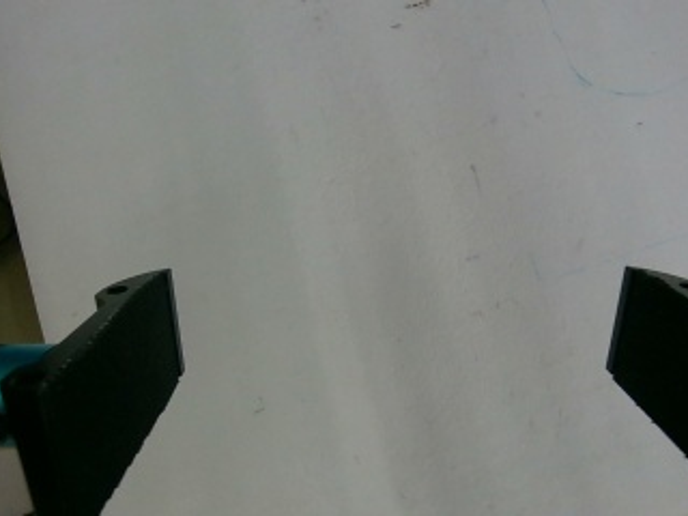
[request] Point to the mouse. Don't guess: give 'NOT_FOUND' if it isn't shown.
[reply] NOT_FOUND
[request] Estimate depth: the bare white tabletop near x=373, y=162. Round it. Don't guess: give 'NOT_FOUND' if it isn't shown.
[reply] 9 inches
[request] how far away is the spot at pixel x=11, y=149 from the camera in this shot
Round it.
[reply] 10 inches
[request] depth from camera for the spot at pixel x=293, y=280
Round it.
[reply] 9 inches
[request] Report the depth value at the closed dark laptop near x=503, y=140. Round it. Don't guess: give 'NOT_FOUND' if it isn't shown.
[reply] NOT_FOUND
